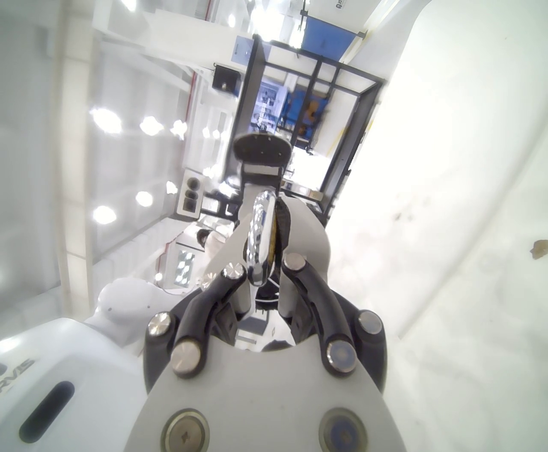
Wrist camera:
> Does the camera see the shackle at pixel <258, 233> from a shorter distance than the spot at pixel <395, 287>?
yes
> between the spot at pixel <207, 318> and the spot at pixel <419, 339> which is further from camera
the spot at pixel <419, 339>
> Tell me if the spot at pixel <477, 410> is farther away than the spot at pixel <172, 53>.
no
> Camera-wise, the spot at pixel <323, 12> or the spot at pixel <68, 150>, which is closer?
Looks like the spot at pixel <68, 150>.
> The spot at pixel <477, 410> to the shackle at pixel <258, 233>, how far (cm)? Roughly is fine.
Best guess: 20 cm.
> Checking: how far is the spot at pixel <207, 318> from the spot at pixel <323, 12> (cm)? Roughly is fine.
580 cm
